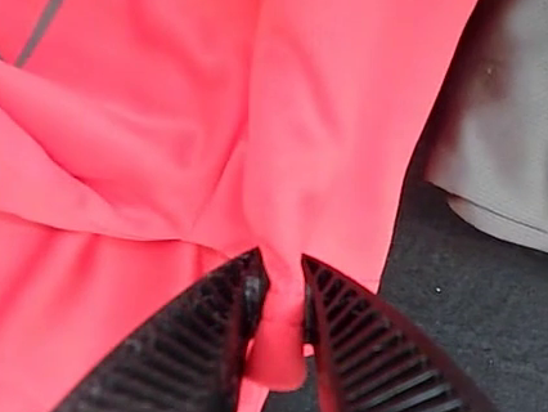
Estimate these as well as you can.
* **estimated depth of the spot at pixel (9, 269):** 17.0 cm
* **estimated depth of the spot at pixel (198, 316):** 11.0 cm
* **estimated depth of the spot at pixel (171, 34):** 15.3 cm
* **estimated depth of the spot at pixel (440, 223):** 18.5 cm
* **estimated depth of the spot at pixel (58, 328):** 17.3 cm
